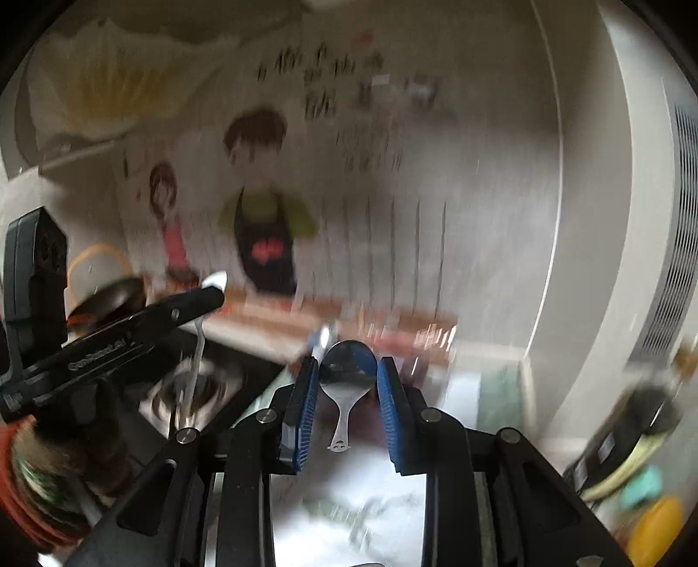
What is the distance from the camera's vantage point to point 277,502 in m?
0.28

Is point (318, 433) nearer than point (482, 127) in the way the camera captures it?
No

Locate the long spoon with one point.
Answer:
(197, 353)

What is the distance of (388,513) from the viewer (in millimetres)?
263

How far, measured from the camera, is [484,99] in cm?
26.8

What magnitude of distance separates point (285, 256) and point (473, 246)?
362 mm

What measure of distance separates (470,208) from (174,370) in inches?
25.66

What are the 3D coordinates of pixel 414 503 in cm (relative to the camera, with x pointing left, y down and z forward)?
(-8.8, 27.5, 27.1)

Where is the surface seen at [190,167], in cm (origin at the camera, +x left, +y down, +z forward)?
(39.1, -32.0, 53.0)

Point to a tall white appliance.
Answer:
(646, 262)

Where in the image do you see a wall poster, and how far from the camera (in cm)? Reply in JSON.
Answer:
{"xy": [262, 227], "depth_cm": 52.8}

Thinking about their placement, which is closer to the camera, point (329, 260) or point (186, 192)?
point (329, 260)

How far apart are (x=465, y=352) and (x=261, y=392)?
1.285 ft

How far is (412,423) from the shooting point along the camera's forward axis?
0.07 m

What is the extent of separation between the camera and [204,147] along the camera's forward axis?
0.48 m

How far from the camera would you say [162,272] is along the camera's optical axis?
79.7 cm

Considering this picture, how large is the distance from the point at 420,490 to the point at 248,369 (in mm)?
408

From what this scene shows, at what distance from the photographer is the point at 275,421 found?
0.249 ft

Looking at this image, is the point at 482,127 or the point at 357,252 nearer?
the point at 482,127

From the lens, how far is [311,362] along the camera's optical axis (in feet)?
0.38
